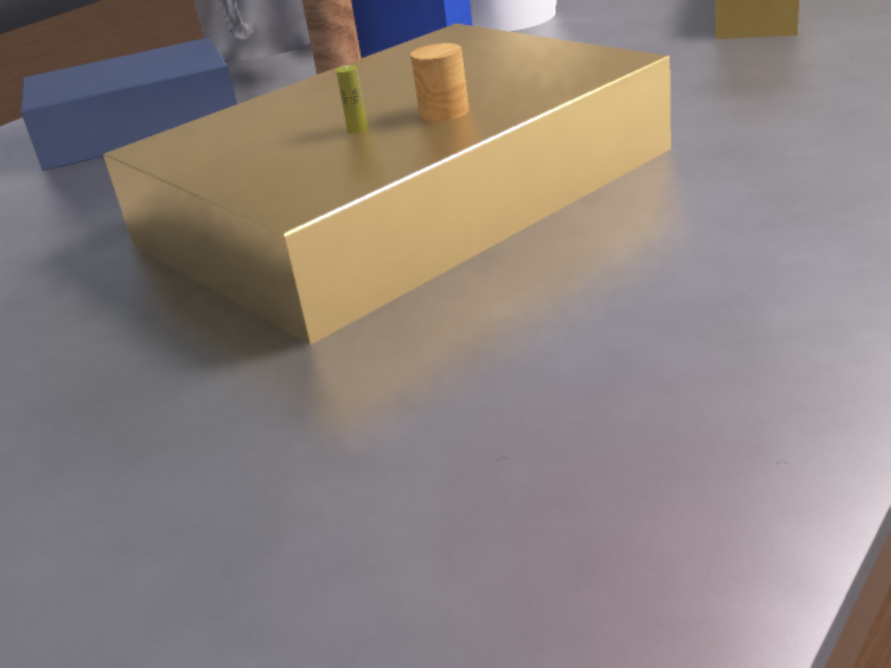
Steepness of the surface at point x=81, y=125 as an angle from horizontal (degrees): 90
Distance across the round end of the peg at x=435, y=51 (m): 0.02
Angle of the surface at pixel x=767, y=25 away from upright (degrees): 0
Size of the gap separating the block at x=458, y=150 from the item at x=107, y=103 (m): 0.09
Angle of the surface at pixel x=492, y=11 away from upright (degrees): 7
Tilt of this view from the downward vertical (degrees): 59
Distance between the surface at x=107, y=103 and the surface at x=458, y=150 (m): 0.25
